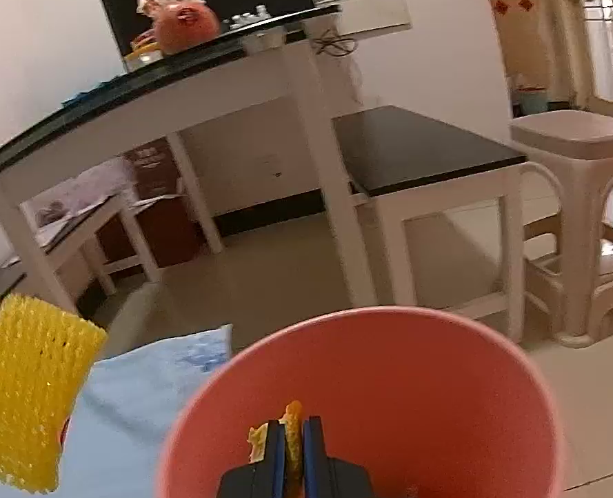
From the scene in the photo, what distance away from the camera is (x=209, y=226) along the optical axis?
5.983 feet

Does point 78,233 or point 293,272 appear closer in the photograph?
point 78,233

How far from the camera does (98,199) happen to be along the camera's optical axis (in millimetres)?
1481

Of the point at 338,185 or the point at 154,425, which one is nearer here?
the point at 154,425

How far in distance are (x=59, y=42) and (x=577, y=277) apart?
6.964 feet

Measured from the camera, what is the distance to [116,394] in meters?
0.33

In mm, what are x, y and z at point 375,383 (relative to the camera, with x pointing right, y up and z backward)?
(51, -97, -298)

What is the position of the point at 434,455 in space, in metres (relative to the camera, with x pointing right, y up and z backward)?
(0.104, -0.162, -0.300)

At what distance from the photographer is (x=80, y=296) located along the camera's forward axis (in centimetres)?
165.9

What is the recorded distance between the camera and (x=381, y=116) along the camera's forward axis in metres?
1.29

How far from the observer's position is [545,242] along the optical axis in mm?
1226

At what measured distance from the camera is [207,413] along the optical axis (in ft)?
0.83

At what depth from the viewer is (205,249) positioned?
193.3 cm

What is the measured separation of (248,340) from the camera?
1234mm

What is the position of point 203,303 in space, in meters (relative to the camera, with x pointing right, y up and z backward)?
(-0.376, -0.194, -1.505)

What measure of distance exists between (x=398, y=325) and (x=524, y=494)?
0.14 m

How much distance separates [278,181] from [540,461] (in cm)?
180.1

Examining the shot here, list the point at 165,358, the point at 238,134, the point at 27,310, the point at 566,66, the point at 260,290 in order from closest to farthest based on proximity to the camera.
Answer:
the point at 27,310 → the point at 165,358 → the point at 260,290 → the point at 238,134 → the point at 566,66

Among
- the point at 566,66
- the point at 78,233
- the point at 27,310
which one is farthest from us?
the point at 566,66

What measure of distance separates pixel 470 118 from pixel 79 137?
1.61 m

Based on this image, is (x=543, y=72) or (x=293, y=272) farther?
(x=543, y=72)

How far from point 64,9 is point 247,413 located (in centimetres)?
203.1

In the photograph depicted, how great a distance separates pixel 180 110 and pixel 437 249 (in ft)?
3.41
